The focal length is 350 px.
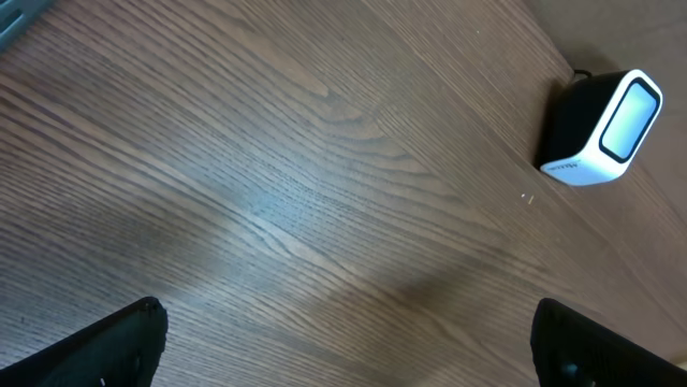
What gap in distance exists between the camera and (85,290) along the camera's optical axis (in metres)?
0.22

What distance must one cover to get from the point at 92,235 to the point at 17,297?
0.162 feet

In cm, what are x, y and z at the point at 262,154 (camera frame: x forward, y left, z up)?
(27.0, 6.4, 3.1)

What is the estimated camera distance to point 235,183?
260 millimetres

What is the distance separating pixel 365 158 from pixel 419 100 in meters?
0.09

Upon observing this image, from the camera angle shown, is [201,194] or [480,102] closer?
[201,194]

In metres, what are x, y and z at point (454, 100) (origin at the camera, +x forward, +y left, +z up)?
(0.365, -0.115, 0.099)

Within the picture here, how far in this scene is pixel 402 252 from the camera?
1.100 ft

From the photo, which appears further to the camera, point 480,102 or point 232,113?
point 480,102

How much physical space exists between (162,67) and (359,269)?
22.0 cm

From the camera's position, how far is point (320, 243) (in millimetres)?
294

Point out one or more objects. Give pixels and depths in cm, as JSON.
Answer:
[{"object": "scanner", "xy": [601, 129], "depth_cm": 37.5}]

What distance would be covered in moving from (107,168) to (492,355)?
0.42 m

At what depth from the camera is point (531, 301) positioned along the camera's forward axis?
0.43 meters

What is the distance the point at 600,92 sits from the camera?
0.38m

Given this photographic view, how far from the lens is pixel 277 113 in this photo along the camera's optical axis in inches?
10.82

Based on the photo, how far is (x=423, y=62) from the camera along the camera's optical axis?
34.5 centimetres

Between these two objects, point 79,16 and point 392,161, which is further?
point 392,161
